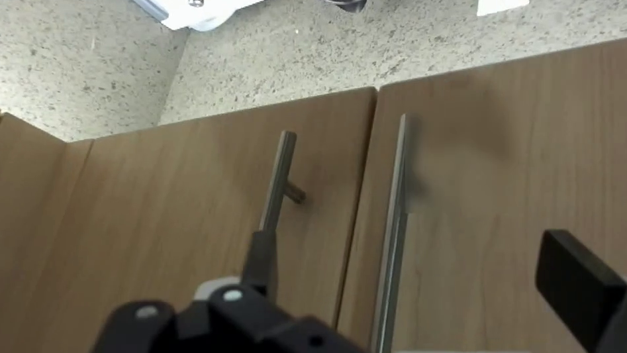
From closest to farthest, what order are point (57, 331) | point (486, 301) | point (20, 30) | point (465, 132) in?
point (486, 301) → point (465, 132) → point (57, 331) → point (20, 30)

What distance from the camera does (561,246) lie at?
143 millimetres

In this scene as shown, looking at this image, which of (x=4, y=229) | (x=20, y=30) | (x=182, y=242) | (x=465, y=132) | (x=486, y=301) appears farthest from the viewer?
(x=20, y=30)

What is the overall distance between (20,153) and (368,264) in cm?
43.7

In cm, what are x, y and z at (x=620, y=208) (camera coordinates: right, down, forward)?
(14.8, 1.5, 23.2)

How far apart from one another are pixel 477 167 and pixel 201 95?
0.807 meters

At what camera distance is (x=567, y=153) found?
0.845 ft

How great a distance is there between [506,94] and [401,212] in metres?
0.102

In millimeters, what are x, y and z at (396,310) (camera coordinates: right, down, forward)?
(47, 76, 270)

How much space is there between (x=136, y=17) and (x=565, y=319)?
1.051 m

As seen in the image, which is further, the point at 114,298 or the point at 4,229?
the point at 4,229

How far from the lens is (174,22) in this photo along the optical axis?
3.520ft

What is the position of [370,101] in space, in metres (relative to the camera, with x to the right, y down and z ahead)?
(0.041, -0.053, 0.352)

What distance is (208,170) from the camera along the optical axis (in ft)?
1.370

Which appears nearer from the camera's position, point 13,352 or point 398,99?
point 398,99

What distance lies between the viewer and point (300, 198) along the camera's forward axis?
0.341 m

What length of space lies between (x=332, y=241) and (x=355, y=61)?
1.790 feet

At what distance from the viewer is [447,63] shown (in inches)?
27.69

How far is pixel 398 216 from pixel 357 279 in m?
0.055

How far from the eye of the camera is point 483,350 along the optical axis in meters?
0.236

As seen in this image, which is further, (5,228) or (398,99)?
(5,228)

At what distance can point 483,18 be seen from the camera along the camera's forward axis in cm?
70.4

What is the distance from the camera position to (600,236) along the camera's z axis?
0.231 m
